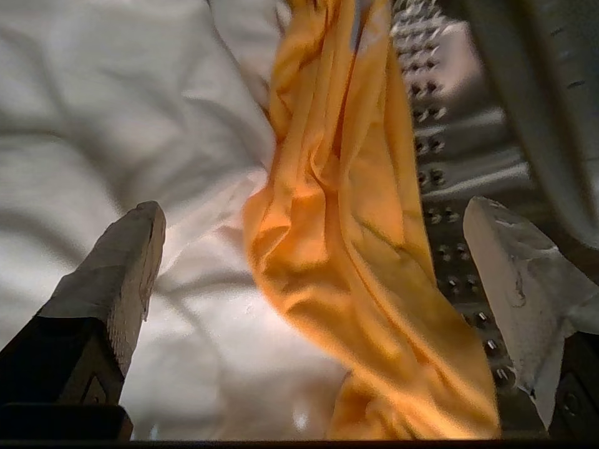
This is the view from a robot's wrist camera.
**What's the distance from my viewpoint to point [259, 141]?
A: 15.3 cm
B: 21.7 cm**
B

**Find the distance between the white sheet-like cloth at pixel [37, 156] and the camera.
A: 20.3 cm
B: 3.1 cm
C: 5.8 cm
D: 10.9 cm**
A

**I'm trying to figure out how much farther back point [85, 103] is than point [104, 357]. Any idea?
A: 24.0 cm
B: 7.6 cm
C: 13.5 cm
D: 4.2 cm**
C

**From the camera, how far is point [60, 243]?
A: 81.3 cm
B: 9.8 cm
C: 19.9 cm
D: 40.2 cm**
C

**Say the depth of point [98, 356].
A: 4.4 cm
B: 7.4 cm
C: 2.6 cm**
B

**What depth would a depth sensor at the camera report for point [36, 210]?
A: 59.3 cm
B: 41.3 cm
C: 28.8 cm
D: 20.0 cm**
D

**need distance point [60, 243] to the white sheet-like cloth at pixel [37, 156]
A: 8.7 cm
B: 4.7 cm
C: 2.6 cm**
B

